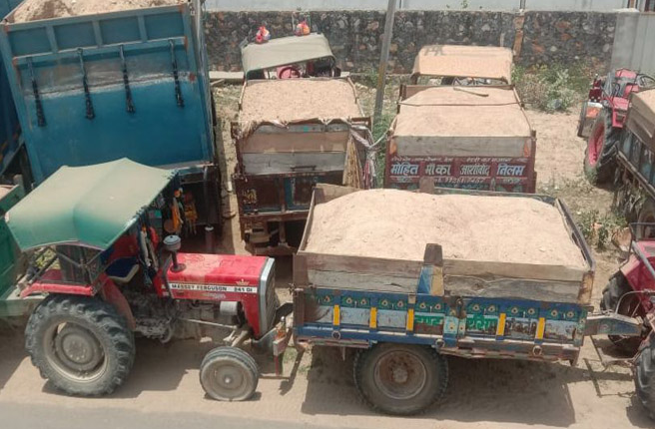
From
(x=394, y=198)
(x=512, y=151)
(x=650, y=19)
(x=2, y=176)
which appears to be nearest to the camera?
(x=394, y=198)

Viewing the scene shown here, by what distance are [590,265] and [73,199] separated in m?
4.39

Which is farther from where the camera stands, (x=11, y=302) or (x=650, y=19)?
(x=650, y=19)

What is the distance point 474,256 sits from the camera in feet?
18.3

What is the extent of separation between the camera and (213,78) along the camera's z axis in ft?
52.5

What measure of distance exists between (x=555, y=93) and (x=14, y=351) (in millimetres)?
11841

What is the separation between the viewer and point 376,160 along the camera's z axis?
9889 millimetres

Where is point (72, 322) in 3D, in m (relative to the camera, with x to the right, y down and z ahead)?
(-2.32, 0.99, 6.24)

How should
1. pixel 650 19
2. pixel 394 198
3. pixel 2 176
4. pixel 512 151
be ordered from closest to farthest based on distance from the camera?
pixel 394 198
pixel 512 151
pixel 2 176
pixel 650 19

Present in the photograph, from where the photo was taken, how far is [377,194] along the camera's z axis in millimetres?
6524

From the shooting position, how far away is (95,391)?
21.0 ft

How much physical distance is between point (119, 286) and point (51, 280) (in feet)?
2.18

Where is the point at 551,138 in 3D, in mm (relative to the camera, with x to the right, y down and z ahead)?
(4311, -1469, 12928)

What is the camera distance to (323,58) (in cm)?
1222

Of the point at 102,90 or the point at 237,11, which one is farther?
the point at 237,11

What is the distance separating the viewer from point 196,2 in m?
10.9

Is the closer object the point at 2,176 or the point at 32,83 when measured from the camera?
the point at 32,83

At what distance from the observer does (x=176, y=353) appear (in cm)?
712

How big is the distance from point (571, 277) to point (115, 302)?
408 cm

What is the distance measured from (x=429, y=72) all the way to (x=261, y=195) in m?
3.91

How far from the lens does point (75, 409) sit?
6328mm

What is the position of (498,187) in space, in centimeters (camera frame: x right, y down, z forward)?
(203, -33, 799)

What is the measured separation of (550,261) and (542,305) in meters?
0.37
